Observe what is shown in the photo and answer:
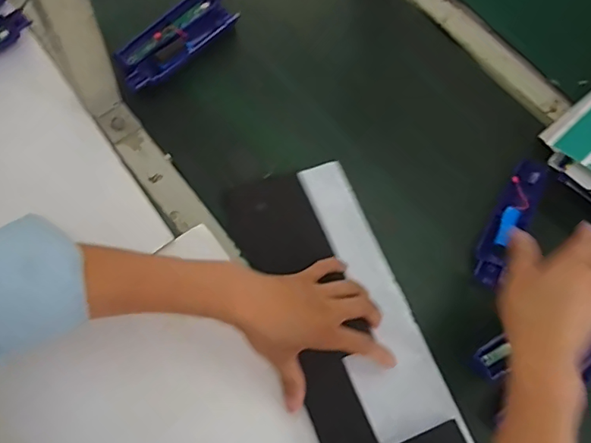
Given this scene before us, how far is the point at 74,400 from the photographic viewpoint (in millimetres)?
473

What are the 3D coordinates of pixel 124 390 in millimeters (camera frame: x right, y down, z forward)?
(-178, 175, 491)

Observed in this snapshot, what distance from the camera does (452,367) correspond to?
0.501m

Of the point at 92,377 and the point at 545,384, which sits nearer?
the point at 545,384

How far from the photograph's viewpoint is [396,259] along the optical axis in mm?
556

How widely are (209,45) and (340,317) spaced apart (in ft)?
1.234

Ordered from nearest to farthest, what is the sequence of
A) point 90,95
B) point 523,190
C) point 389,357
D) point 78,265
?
1. point 78,265
2. point 389,357
3. point 90,95
4. point 523,190

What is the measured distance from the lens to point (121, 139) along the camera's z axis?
0.543 metres

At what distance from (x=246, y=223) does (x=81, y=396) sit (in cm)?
24.4

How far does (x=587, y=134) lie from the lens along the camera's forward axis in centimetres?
56.8

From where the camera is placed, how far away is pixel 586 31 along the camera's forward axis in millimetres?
958

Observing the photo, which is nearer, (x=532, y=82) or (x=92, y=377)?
(x=92, y=377)

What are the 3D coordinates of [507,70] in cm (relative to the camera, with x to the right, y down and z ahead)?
(27.3, -19.5, 66.1)

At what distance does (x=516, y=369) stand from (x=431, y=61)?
0.423m

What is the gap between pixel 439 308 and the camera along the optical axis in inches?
20.99

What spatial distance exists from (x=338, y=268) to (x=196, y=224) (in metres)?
0.158

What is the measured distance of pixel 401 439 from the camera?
18.12 inches

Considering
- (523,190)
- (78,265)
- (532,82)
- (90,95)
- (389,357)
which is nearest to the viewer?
(78,265)

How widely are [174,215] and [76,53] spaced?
0.606ft

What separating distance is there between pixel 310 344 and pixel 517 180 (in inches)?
12.87

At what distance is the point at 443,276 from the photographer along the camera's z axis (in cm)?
55.3

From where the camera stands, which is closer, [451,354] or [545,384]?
[545,384]

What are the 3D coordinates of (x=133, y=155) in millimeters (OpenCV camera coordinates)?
(-184, -73, 541)
